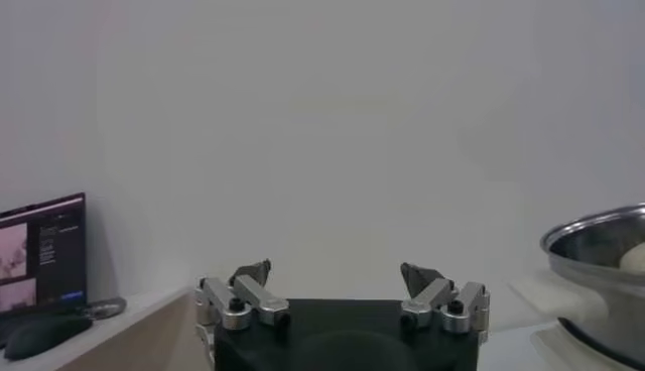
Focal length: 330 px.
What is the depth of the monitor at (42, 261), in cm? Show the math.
True span ≈ 23.9 cm
Edges: (41, 202), (43, 310)
Span in pixels = √((43 - 41)² + (310 - 202)²) = 108 px
Distance = focal length × true span / span in pixels = 330 × 23.9 / 108 = 73.0 cm
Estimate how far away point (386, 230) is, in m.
0.644
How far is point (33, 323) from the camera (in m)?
0.484
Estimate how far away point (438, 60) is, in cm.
61.7
